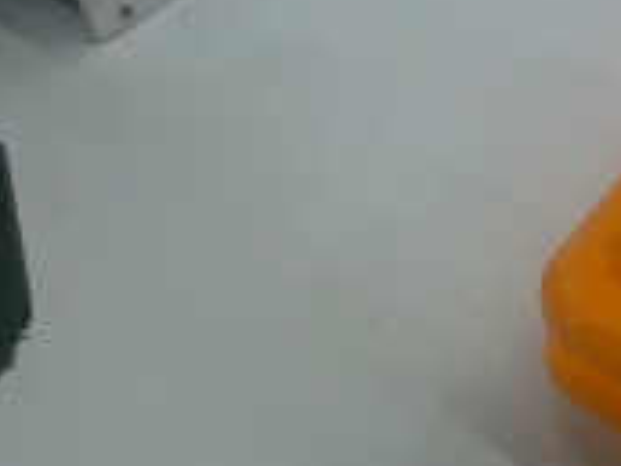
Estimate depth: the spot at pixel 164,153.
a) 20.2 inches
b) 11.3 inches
b

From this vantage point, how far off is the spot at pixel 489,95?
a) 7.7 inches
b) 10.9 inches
b

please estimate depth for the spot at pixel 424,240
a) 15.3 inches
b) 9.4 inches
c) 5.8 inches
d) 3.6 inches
b

